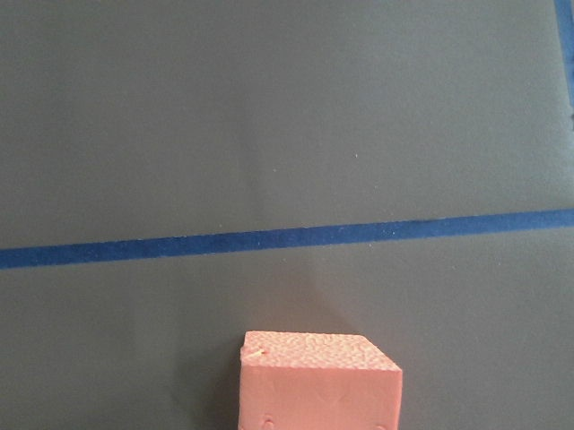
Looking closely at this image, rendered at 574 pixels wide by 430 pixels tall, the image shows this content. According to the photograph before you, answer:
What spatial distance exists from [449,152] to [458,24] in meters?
0.071

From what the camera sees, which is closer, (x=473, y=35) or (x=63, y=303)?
(x=63, y=303)

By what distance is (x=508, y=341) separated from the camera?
217 mm

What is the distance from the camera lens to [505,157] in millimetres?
224

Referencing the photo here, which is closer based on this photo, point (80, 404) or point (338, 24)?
point (80, 404)

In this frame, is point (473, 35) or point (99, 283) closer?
point (99, 283)

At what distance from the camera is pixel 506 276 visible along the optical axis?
21.9 cm

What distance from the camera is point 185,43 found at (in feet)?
0.713

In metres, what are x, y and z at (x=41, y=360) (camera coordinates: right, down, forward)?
(-0.119, 0.070, 0.202)

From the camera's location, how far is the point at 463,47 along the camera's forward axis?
226 mm

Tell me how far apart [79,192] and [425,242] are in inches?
7.04

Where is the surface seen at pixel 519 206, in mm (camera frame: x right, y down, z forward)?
(124, -6, 222)

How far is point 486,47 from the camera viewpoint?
0.227 m

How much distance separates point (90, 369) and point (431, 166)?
0.201 meters

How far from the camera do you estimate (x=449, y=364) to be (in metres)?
0.214

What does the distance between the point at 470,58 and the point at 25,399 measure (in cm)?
28.7

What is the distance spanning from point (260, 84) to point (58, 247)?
13.1cm

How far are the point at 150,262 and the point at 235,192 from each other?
0.055 metres

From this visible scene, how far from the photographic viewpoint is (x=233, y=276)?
21.0 centimetres

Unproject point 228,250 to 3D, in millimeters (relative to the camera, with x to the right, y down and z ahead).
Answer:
(-30, 17, 211)

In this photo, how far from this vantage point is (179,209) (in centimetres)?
21.1
